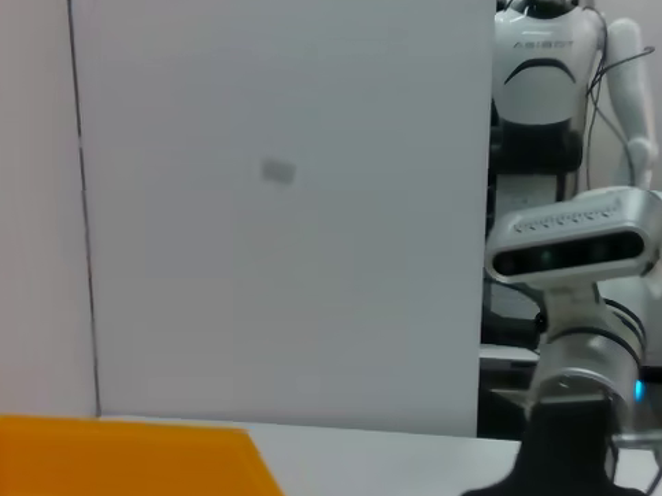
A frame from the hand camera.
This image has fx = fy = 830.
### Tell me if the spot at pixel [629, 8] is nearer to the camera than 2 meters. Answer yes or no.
No

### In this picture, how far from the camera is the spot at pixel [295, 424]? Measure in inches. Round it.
34 inches

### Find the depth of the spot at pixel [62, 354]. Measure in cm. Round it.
80 centimeters

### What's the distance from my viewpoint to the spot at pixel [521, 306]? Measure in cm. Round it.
257 centimeters

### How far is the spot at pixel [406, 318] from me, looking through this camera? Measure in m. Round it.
0.83 meters

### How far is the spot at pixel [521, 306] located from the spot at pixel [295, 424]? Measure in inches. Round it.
72 inches

